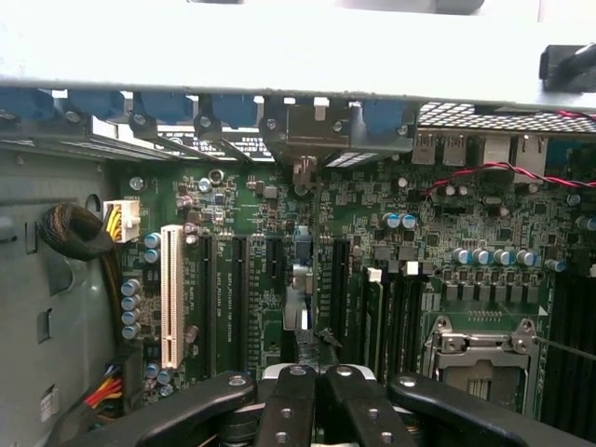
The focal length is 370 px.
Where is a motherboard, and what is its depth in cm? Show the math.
Position in the image: (419, 265)
Opposite edges: (122, 264), (555, 279)
Apparent span = sqrt((555 - 122)**2 + (279 - 264)**2) = 433 px
True span ~ 27.4 cm
Distance = focal length * true span / apparent span = 370 * 27.4 / 433 = 23.4 cm
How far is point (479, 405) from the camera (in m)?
0.090
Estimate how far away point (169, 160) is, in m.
0.216
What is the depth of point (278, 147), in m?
0.124
